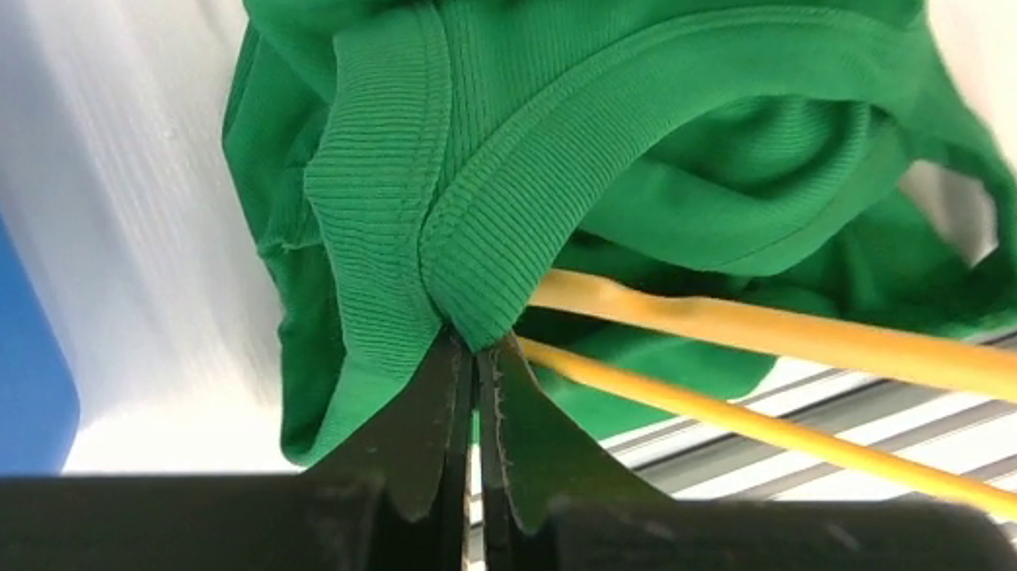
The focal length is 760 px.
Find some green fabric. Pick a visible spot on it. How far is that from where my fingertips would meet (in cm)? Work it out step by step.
Where the fingertips would meet: pixel (476, 343), depth ≈ 14.9 cm
Green fabric: pixel (575, 24), depth ≈ 16.6 cm
Ahead = object depth − fingertip depth = 16.6 − 14.9 = 1.7 cm
Right of the fingertips ≈ 2.2 cm
Down from the fingertips ≈ -6.7 cm
Distance = √(ahead² + right² + down²) = √(1.7² + 2.2² + (-6.7)²) = 7.3 cm
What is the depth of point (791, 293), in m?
0.267
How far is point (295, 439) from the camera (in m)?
0.240
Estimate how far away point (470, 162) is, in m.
0.146
